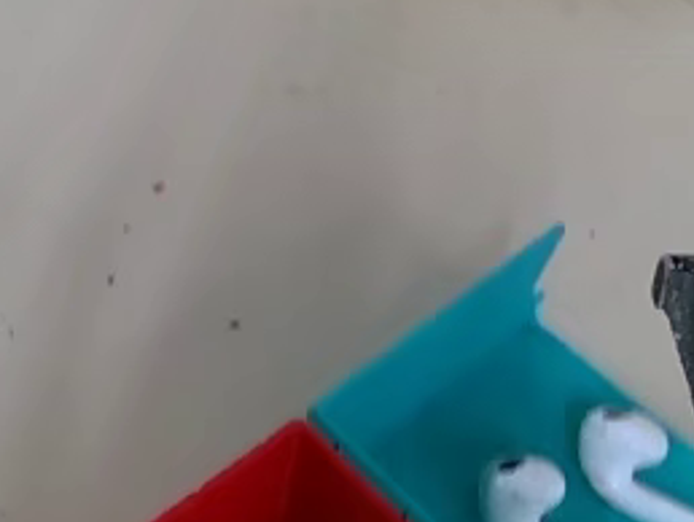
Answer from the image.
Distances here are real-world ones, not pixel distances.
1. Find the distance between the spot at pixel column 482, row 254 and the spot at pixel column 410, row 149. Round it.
Just about 4 cm.
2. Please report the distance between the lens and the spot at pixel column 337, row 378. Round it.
23 cm.
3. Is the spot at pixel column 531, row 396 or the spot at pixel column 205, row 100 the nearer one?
That would be the spot at pixel column 531, row 396.
